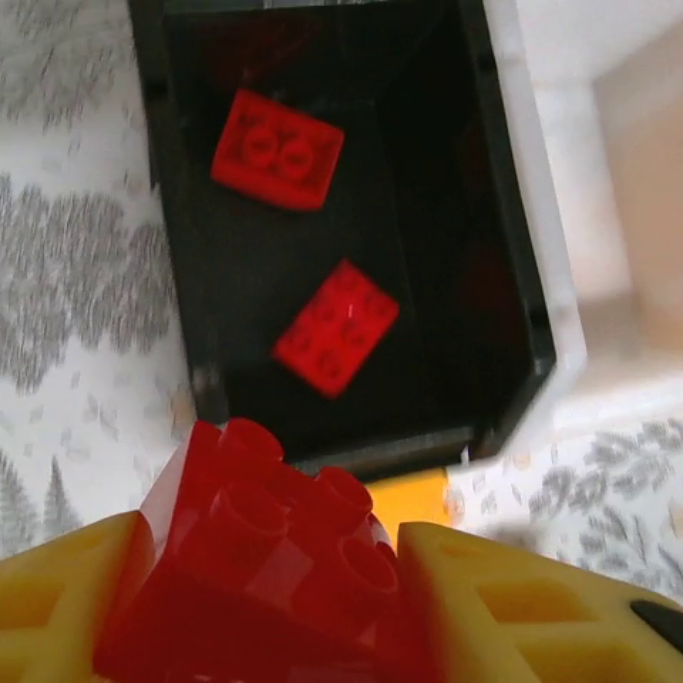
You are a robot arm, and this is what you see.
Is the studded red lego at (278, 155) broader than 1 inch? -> yes
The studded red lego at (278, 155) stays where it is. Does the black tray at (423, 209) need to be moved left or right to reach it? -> left
